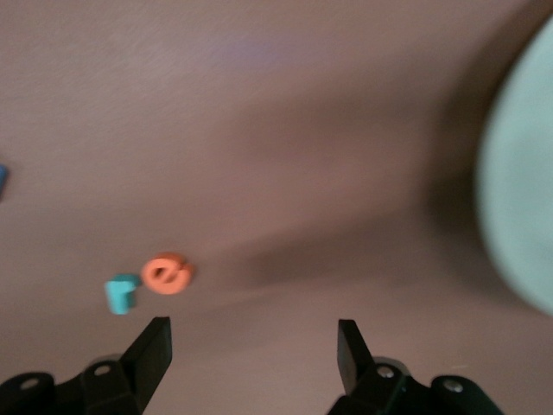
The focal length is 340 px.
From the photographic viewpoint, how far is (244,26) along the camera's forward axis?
0.16m

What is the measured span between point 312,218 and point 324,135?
0.158 ft

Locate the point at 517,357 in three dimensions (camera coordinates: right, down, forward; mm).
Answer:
(163, 102, 226)

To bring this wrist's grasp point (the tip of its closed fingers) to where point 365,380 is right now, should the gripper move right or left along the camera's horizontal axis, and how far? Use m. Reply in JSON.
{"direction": "right", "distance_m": 0.038}

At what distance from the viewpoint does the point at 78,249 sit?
0.21m

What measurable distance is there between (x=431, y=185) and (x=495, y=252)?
47 millimetres

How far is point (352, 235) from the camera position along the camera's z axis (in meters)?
0.20

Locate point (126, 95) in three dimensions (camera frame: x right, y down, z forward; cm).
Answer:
(-8.0, -5.9, 17.4)

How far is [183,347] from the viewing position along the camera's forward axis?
0.757ft

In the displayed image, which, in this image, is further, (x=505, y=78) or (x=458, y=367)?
(x=458, y=367)

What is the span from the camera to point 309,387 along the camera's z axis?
0.790ft

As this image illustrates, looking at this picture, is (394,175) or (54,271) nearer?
(394,175)

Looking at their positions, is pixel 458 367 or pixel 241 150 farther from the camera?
pixel 458 367

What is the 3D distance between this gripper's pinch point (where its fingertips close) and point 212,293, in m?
0.06

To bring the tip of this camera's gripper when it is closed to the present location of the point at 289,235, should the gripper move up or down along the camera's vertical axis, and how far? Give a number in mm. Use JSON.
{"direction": "up", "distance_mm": 44}

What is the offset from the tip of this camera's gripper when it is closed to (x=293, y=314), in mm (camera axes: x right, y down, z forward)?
(20, 9, 55)

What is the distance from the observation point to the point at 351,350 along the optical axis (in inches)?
4.85

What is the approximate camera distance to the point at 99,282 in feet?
0.70

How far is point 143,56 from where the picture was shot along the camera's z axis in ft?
0.55

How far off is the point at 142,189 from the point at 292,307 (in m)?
0.12

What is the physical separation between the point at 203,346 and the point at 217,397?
0.157 ft

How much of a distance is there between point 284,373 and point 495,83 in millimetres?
220

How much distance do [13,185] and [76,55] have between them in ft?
0.28

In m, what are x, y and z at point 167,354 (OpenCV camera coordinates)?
(-0.050, 0.066, 0.149)

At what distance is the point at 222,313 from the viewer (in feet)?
0.72
